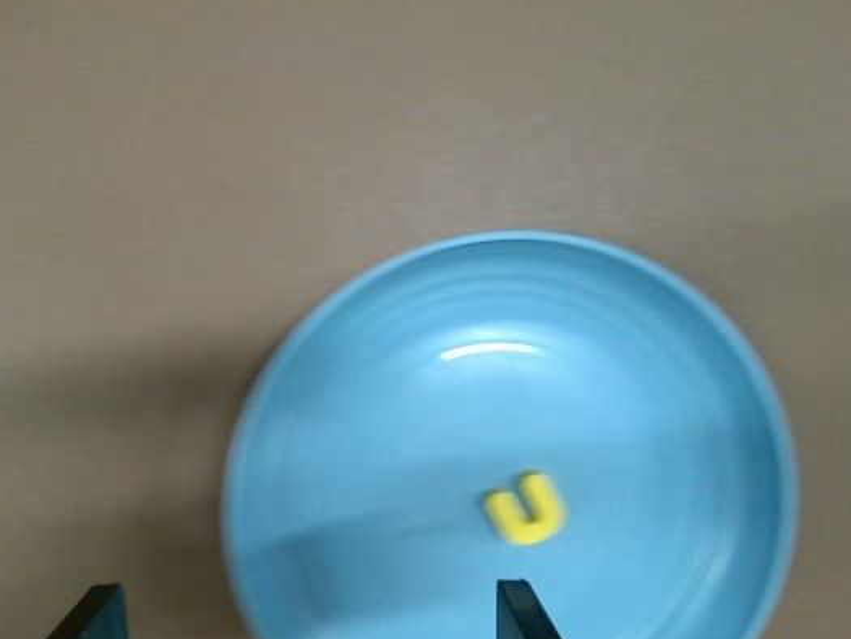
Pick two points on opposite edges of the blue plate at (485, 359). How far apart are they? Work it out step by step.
Actual size ≈ 19.8 cm
Edge pixels: (225, 539), (787, 429)
Apparent size = √((787 - 225)² + (539 - 429)²) = 573 px
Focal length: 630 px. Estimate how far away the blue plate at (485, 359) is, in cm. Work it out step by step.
Distance from the camera = focal length · actual size / apparent size = 630 · 19.8 / 573 = 21.8 cm
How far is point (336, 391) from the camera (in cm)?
22.9
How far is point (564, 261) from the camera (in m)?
0.218
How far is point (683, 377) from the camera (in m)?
0.228
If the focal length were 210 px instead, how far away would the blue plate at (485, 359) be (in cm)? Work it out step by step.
Distance from the camera = focal length · actual size / apparent size = 210 · 19.8 / 573 = 7.3 cm
